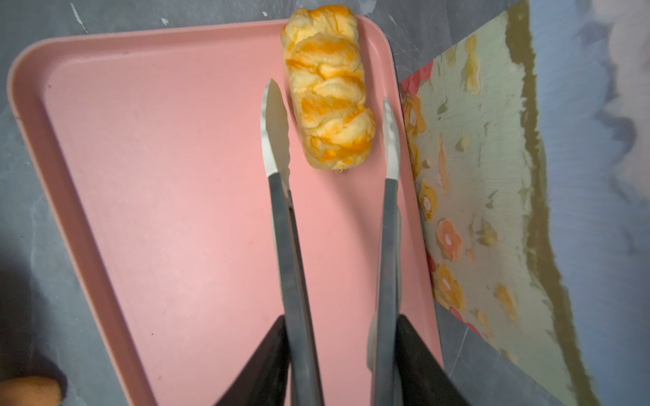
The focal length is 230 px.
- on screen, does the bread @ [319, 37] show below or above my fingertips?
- In the image, the bread @ [319, 37] is above the fingertips.
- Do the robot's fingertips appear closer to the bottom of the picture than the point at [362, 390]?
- No.
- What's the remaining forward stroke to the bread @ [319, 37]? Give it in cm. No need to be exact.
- Approx. 12 centimeters.
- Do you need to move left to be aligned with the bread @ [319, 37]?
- Yes.
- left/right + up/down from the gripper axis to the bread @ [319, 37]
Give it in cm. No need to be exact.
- 1 centimeter to the left, then 11 centimeters up.
